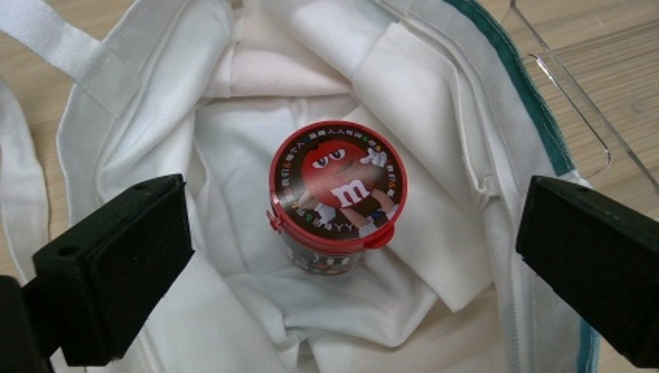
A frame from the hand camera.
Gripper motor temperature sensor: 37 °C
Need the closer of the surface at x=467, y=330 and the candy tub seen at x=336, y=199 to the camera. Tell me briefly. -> The candy tub seen at x=336, y=199 is closer to the camera.
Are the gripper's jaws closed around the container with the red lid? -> No, the jaws are open and not touching the container.
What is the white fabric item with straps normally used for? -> It is a bag, normally used for carrying things.
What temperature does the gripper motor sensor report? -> The gripper motor sensor reports 37 °C.
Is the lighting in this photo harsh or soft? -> The lighting is fairly soft and a little dim.
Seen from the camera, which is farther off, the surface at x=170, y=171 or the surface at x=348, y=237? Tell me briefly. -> The surface at x=170, y=171, I'd say.
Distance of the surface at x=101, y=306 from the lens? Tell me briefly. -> It's 6.2 cm away.
